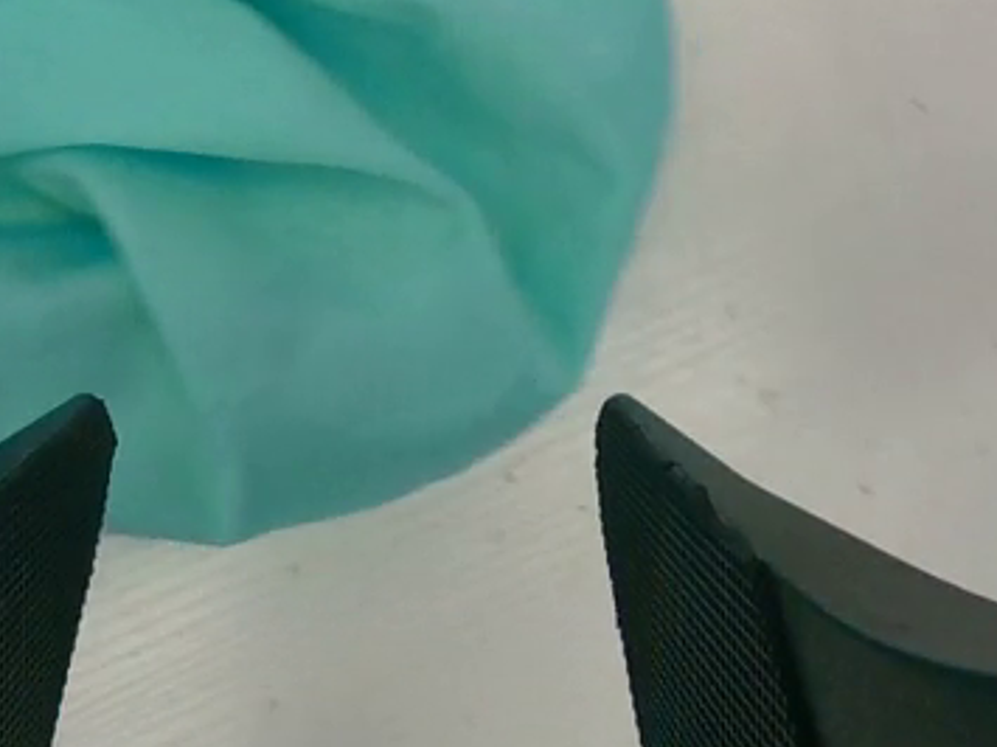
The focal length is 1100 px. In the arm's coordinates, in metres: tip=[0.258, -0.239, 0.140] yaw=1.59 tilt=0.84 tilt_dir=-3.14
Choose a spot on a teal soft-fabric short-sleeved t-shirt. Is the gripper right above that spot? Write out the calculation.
Teal soft-fabric short-sleeved t-shirt: at (18, 12)
Going straight down, the gripper lands at: (351, 399)
Error right in the picture ≈ -0.076 m
Error up in the picture ≈ 0.087 m
Picture right, in the arm's axes = (cos(yaw), sin(yaw)) = (cos(1.59), sin(1.59)) = (-0.019, 1.000)
Picture up, in the arm's axes = (-sin(yaw), cos(yaw)) = (-1.000, -0.019)
Move = error right * picture right + error up * picture up = -0.076 * (-0.019, 1.000) + 0.087 * (-1.000, -0.019) = (-0.086, -0.078) m
Target = tip + move = (0.258, -0.239) + (-0.086, -0.078) = (0.172, -0.317) m
Length of the move = sqrt((-0.086)^2 + (-0.078)^2) = 0.116 m
Lined up (within 0.02 m)? 0.116 >= 0.02, so no
